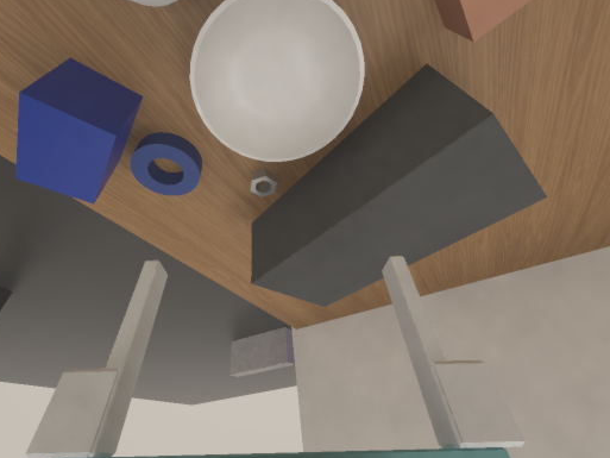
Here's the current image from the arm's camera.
the box @ (391, 194) distance from fingertips:
0.121 m
gripper advance to level with the point at (515, 162):
0.081 m
distance from fingertips to the block @ (73, 130):
0.158 m
the nut @ (263, 188) offset left or right of the jaws:
0.011 m left
the roll of tape @ (169, 150) depth along approach from the fingertips:
0.136 m
the bowl @ (277, 71) distance from fingertips:
0.157 m
the nut @ (263, 188) distance along gripper axis:
0.151 m
jaw tips to the point at (245, 117) forward along the gripper's axis:
0.151 m
